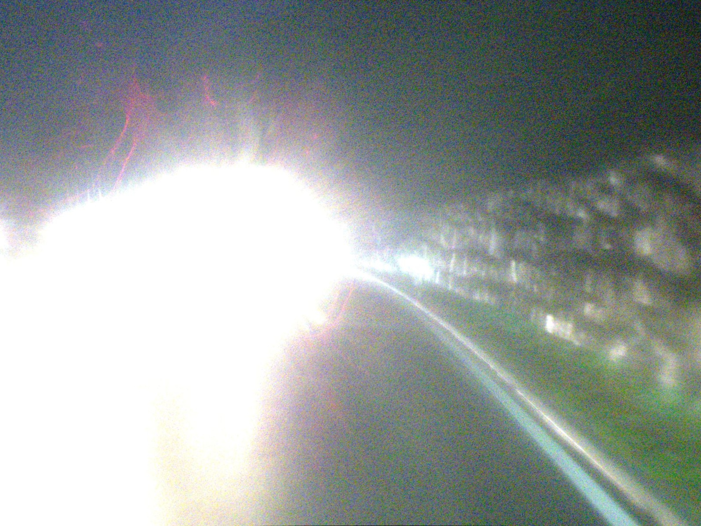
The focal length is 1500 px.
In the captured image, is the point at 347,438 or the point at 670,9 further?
the point at 670,9

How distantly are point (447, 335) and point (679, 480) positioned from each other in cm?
1512

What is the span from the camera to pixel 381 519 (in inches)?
323

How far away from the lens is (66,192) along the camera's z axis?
62.6ft

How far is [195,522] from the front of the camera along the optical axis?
317 inches

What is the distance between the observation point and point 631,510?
8248 mm

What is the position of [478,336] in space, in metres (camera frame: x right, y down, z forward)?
(1.90, 1.09, 22.31)

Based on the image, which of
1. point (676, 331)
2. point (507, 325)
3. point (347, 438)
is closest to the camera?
point (347, 438)

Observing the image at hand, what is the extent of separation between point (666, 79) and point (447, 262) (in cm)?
951

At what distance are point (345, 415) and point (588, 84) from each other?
34.6 meters

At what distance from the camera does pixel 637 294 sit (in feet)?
50.0

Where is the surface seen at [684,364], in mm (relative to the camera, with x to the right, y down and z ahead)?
(2650, 794, 11867)

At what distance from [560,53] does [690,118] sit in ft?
76.2

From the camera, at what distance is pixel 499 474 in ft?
31.9

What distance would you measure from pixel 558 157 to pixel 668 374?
116ft

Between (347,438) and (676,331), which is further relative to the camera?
(676,331)

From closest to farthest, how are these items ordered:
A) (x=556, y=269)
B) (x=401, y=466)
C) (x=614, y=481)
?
(x=614, y=481) → (x=401, y=466) → (x=556, y=269)

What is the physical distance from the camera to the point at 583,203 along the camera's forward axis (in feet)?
65.3

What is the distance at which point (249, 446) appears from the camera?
1107 cm

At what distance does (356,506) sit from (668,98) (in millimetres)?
25854

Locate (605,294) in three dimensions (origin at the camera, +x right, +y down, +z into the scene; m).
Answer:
(2.92, 0.36, 17.14)

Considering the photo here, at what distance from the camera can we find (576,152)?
45.9m
